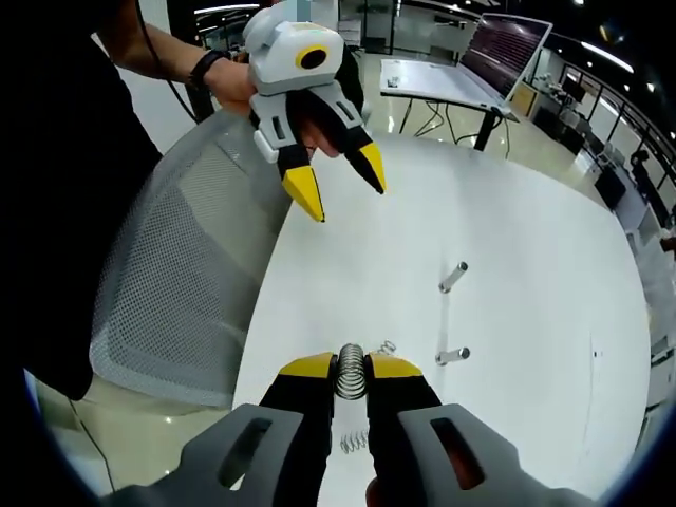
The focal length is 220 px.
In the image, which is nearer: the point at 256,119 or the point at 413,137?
the point at 256,119

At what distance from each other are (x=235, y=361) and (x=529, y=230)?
52.4 cm

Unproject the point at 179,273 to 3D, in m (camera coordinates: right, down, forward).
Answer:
(-0.191, 0.018, 0.201)

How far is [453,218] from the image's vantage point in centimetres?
32.5

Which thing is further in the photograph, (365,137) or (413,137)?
(413,137)

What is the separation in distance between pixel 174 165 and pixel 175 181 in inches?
0.84

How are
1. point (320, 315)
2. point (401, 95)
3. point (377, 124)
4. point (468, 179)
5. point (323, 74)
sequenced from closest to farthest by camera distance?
point (323, 74), point (320, 315), point (401, 95), point (468, 179), point (377, 124)

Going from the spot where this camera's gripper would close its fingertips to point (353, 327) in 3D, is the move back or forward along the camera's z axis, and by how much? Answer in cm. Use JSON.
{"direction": "forward", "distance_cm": 11.8}

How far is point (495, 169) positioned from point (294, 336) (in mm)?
527

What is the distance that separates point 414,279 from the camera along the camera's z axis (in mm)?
273

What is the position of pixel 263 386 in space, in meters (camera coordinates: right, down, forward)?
(-0.093, 0.143, 0.207)

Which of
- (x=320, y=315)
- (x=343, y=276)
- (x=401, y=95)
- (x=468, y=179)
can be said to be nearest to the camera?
(x=320, y=315)

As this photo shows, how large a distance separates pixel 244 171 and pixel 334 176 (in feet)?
0.505

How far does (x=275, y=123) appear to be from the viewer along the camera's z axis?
0.158m

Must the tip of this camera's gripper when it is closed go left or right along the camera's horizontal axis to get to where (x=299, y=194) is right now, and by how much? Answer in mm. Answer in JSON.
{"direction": "left", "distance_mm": 41}

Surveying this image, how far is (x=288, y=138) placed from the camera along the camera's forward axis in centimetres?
16.1

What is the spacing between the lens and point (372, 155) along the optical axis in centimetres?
19.3

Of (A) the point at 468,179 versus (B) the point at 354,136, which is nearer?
(B) the point at 354,136

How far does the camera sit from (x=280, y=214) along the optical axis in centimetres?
35.8

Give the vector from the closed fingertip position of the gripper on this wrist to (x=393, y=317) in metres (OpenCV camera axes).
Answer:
(0.050, 0.008, 0.123)

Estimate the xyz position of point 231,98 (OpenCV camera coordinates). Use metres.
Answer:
(-0.123, -0.170, 0.170)

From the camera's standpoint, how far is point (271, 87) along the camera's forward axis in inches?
5.52

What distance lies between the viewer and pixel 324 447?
0.154 feet

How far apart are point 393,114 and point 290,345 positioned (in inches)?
94.10

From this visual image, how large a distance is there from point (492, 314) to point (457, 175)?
275 millimetres

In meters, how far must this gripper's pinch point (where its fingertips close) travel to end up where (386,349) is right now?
0.117

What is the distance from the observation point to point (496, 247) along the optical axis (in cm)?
29.7
